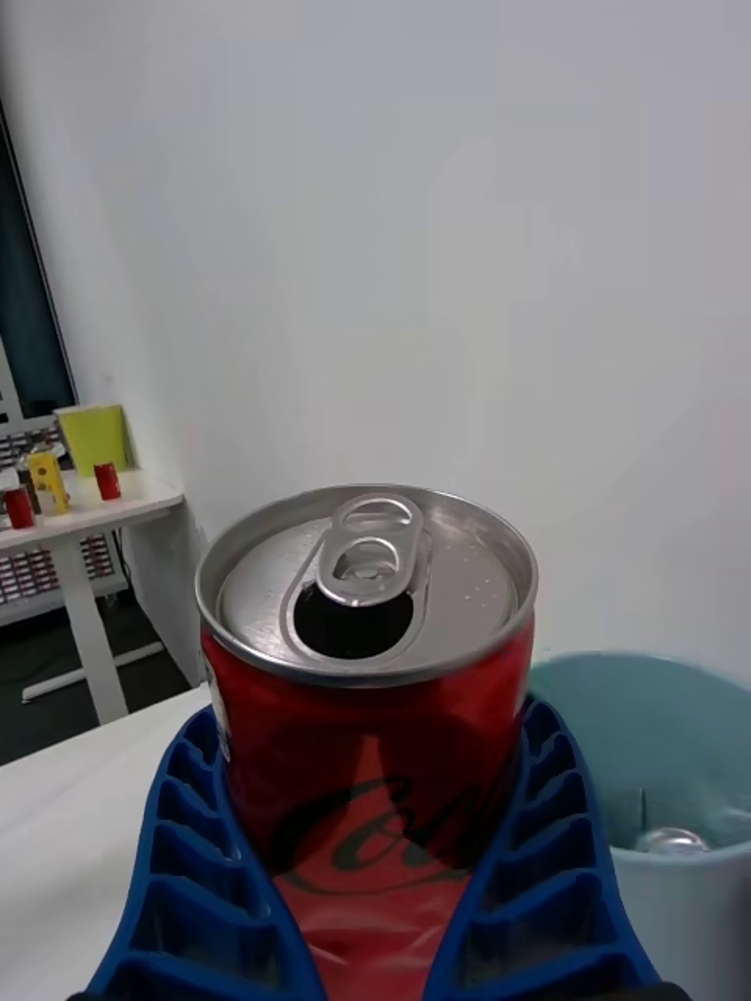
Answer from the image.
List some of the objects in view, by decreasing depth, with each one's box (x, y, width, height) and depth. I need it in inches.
- yellow-green bin: [55, 405, 76, 72], 79.5 in
- white table: [0, 471, 183, 252], 62.9 in
- yellow bottle: [27, 452, 42, 63], 59.4 in
- white table: [0, 685, 208, 316], 25.3 in
- light blue bin: [530, 652, 221, 349], 14.8 in

